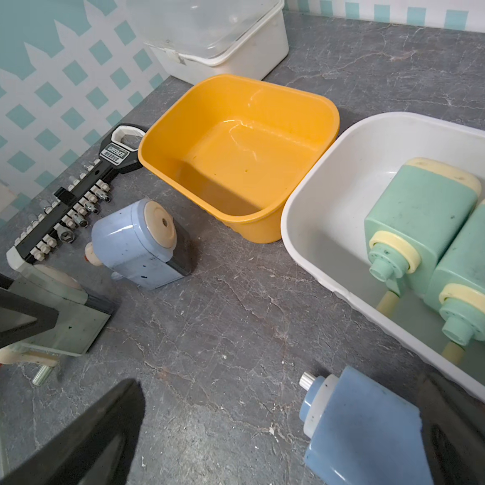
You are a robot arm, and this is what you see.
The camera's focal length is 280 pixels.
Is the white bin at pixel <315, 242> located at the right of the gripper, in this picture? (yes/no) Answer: Yes.
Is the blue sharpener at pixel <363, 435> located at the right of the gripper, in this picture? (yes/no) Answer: Yes.
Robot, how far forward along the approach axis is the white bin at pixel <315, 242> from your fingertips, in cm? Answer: Approx. 19.8 centimeters.
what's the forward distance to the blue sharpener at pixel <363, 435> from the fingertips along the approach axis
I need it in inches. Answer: Approx. 0.9 inches.
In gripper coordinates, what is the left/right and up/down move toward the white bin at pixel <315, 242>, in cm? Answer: 3.8 centimeters right; 4.2 centimeters down.
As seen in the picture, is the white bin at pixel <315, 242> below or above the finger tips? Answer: Above.
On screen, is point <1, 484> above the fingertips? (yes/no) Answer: No.
